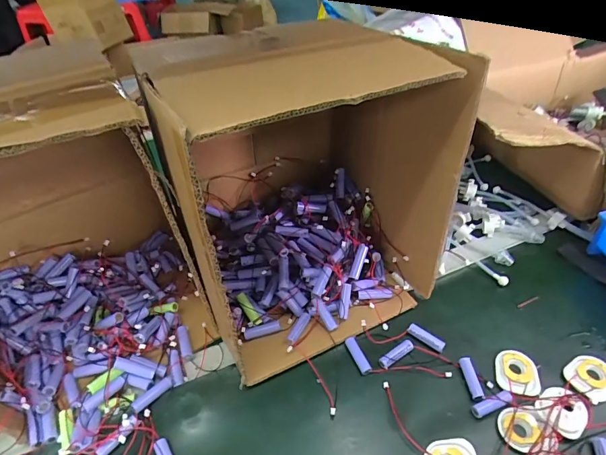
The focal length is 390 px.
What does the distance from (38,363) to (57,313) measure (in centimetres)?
7.5

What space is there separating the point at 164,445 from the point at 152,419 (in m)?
0.04

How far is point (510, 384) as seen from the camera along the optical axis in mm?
481

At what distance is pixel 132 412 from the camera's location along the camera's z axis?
460mm

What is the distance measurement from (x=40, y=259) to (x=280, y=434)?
0.47 m

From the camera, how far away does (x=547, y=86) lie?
35.83 inches

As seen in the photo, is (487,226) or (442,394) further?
(487,226)

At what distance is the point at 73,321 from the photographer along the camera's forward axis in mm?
528

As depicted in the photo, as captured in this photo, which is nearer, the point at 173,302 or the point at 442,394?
the point at 442,394

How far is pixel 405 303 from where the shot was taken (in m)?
0.56

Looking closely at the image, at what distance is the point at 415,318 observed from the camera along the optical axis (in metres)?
0.56

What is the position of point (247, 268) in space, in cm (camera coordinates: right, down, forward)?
(-8.2, 6.1, 57.2)

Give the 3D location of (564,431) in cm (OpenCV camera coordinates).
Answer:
(29.4, 23.0, 43.5)

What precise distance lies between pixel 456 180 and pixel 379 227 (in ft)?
0.61

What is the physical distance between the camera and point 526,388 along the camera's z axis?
47.7cm

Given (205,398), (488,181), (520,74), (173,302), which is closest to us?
(205,398)

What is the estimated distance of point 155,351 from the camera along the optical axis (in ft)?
1.76

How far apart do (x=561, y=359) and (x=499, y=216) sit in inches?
10.20

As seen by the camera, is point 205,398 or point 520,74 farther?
point 520,74

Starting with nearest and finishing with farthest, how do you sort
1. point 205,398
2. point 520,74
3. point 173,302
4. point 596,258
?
point 205,398, point 173,302, point 596,258, point 520,74

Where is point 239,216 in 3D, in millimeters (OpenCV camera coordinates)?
(-106, -19, 644)

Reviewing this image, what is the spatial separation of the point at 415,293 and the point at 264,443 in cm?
30.3

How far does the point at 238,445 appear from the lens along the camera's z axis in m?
0.45
